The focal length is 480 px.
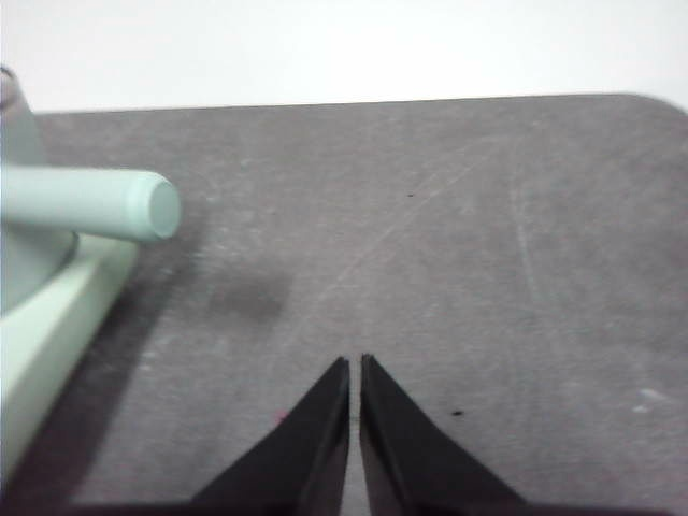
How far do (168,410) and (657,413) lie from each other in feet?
0.824

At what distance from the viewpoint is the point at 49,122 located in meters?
0.650

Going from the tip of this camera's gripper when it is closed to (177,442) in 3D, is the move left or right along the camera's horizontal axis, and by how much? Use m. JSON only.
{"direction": "left", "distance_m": 0.087}

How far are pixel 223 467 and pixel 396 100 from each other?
57.4cm

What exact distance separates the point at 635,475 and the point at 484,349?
9.4 cm

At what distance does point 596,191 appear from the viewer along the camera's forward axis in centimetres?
44.5

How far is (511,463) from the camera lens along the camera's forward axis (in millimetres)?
226

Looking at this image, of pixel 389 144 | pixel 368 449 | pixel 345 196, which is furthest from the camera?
pixel 389 144

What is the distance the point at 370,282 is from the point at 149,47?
20.20 inches

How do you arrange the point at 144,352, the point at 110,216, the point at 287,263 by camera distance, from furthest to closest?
the point at 287,263 > the point at 144,352 > the point at 110,216

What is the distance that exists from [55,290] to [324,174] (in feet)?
0.949

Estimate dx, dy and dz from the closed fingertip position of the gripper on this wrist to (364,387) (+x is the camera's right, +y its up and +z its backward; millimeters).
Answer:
(2, 1, 18)

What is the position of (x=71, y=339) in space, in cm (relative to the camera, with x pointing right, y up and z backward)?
(-14.2, -4.2, -24.6)

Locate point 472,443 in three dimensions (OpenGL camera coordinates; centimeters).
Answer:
(5.8, -9.0, -23.5)

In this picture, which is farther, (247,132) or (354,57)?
(354,57)

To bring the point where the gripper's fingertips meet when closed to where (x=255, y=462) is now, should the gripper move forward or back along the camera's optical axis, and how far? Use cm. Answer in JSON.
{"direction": "back", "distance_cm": 4.8}

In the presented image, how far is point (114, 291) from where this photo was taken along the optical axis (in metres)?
0.295

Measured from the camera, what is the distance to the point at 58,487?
22.1 centimetres

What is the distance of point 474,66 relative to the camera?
2.174 ft

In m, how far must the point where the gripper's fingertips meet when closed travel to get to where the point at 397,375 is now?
0.154

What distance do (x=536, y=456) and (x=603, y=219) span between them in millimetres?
247

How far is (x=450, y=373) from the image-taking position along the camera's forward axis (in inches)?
10.67

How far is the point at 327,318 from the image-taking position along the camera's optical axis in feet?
1.025

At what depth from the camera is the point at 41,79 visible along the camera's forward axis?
667 mm

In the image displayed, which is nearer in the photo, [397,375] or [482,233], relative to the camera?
[397,375]

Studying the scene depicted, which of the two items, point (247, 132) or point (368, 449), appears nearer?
point (368, 449)

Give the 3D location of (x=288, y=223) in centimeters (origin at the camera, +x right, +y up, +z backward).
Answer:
(-5.5, 2.9, -41.4)
